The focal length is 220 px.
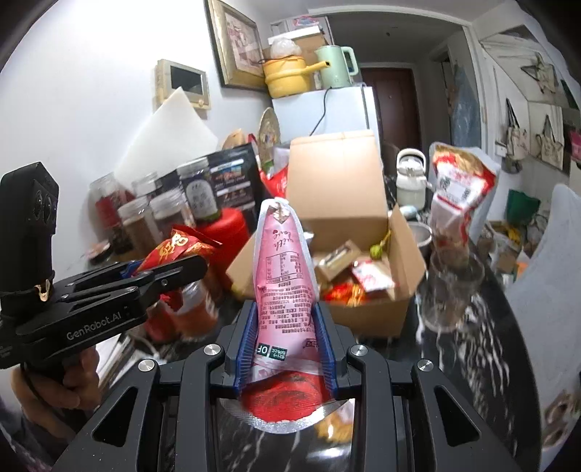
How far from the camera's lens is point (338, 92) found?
86.1 cm

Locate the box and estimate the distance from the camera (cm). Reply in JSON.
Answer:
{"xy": [362, 290], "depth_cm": 34.0}

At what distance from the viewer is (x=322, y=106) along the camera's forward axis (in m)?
0.918

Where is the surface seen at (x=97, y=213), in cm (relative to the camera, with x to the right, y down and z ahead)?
(-36.2, -6.7, 31.3)

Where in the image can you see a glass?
[450,290]

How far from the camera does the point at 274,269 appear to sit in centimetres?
13.2

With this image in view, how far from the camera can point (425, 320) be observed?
0.959 feet

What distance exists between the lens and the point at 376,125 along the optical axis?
0.912 m

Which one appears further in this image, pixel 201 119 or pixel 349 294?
pixel 201 119

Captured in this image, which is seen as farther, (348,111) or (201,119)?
(348,111)

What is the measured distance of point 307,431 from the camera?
0.655ft

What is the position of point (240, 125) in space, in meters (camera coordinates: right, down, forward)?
(-0.197, -0.535, 0.855)

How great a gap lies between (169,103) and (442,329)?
773 mm

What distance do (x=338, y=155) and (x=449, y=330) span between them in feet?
1.466

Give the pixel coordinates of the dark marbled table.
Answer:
(472,344)

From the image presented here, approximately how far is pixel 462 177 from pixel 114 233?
0.683 meters

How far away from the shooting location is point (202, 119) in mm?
626

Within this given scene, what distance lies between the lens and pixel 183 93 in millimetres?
477

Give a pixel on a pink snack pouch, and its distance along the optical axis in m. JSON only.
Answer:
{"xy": [284, 276], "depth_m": 0.128}

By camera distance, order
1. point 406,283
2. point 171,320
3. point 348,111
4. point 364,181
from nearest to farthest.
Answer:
1. point 406,283
2. point 171,320
3. point 364,181
4. point 348,111

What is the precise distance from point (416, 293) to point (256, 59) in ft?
4.090
